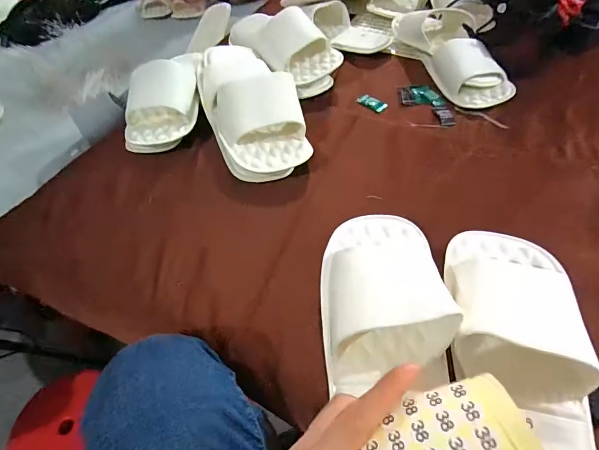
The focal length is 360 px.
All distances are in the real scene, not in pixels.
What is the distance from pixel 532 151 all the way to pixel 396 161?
0.176 meters

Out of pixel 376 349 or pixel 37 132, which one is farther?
pixel 37 132

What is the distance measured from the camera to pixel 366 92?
567mm

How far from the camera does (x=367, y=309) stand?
0.992ft

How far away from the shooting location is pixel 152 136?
48.5cm

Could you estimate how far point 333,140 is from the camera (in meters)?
0.506

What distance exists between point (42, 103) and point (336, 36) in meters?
0.657

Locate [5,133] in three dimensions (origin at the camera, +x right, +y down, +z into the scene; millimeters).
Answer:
(-598, -186, 731)

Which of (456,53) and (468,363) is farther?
(456,53)

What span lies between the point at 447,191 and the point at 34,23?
3.746 ft

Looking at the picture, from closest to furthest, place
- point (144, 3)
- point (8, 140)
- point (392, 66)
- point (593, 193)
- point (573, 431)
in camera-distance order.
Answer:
point (573, 431)
point (593, 193)
point (392, 66)
point (8, 140)
point (144, 3)

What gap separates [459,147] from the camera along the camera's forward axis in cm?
48.0

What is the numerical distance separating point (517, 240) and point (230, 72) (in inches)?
17.35

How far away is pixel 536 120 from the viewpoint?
502 millimetres

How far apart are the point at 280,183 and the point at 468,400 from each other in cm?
32.6

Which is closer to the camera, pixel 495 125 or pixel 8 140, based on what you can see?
pixel 495 125

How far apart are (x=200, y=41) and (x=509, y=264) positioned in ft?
2.539

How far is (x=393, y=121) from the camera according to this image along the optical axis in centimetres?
52.0

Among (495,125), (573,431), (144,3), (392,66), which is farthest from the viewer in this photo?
(144,3)

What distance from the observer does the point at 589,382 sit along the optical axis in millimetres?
276

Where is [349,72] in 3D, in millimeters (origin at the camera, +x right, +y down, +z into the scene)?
(83, -255, 603)

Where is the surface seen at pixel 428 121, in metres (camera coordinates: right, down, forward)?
(0.183, -0.147, 0.512)

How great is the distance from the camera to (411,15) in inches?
24.63
